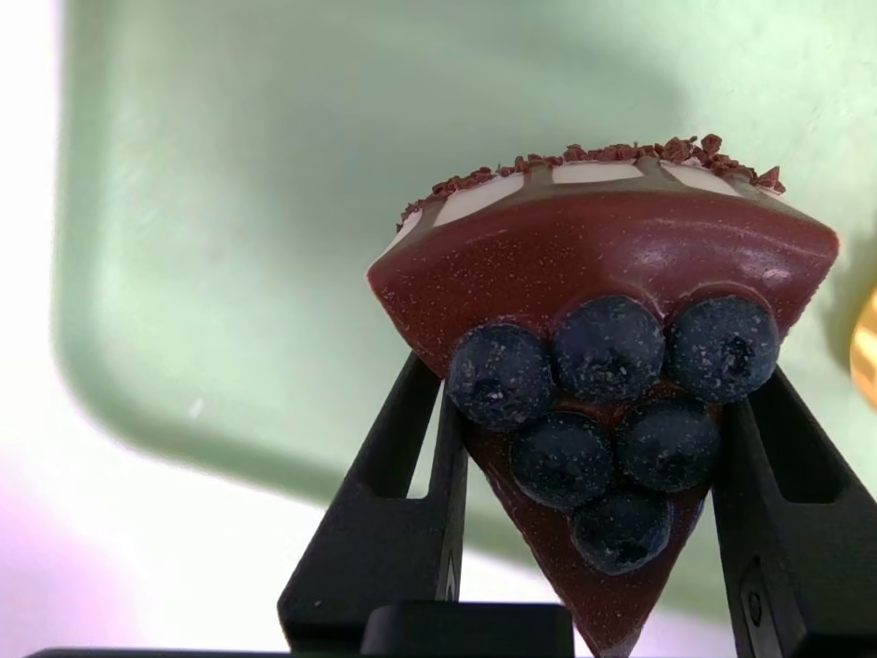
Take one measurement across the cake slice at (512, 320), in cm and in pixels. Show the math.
Physical size ≈ 6.2 cm
Opposite edges: (383, 253), (718, 428)
Size in the image = √((718 − 383)² + (428 − 253)²) = 378 px
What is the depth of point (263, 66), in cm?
15.0
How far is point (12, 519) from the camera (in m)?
0.201
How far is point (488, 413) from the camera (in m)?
0.094
